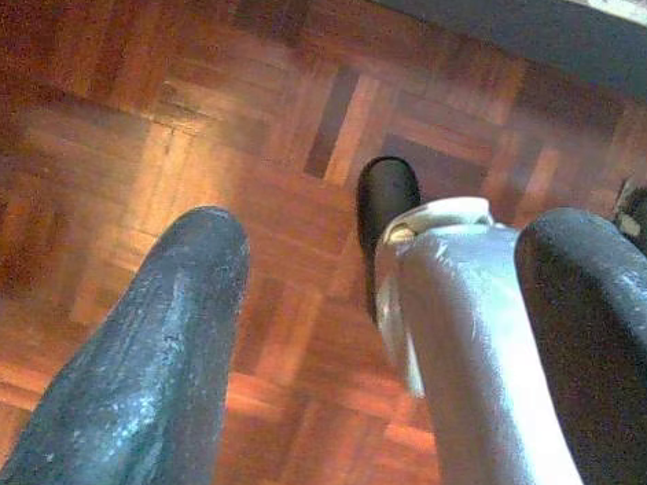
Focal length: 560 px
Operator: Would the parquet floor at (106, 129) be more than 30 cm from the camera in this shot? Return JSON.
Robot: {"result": true}
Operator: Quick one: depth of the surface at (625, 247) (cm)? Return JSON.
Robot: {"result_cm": 8.1}
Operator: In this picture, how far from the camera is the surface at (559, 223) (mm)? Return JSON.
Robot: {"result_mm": 91}
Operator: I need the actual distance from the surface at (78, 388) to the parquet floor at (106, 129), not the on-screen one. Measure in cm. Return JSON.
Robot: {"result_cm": 61.3}
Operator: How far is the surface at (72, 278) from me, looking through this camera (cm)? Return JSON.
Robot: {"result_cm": 65.0}
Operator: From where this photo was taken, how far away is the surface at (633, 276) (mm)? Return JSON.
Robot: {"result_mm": 73}
